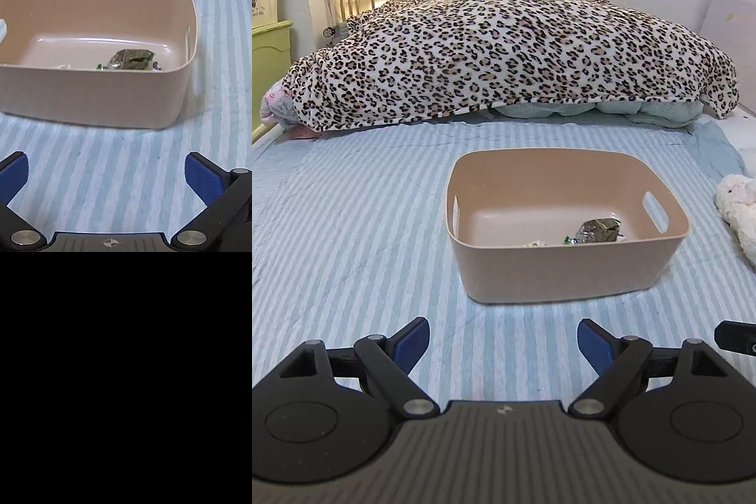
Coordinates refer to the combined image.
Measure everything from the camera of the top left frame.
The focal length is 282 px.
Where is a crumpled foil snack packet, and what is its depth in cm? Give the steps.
Location: (133, 58)
Endpoints: (110, 59), (153, 59)
Span in pixels = 153 - 110 = 43 px
True span: about 6.4 cm
Distance = focal length * true span / span in pixels = 282 * 6.4 / 43 = 42.0 cm
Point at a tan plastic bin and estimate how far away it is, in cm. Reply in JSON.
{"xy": [81, 98], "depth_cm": 31.6}
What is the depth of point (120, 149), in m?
0.34
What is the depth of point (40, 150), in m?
0.35
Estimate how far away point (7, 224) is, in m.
0.06
